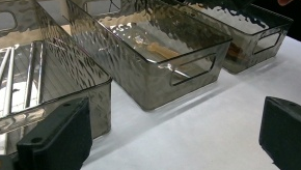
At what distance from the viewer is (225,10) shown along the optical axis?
53.4cm

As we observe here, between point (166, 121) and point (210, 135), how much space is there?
0.187 feet

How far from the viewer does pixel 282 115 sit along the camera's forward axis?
0.082 m

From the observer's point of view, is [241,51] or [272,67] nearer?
[241,51]

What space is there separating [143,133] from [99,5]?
0.299 m

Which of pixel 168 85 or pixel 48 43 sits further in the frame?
pixel 48 43

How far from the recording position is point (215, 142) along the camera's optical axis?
267 millimetres

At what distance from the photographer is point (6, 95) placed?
0.296 meters

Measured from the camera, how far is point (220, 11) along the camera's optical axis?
54.5 cm

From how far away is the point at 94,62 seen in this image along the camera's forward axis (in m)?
0.244

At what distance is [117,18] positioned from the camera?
0.496m

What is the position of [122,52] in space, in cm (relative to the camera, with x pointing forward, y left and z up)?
(29.5, 3.6, 4.2)

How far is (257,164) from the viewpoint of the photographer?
0.246 metres

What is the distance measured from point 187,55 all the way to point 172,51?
0.501 feet

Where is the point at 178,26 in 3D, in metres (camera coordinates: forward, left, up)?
(0.410, -0.052, 0.106)

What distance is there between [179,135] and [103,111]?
0.098 meters

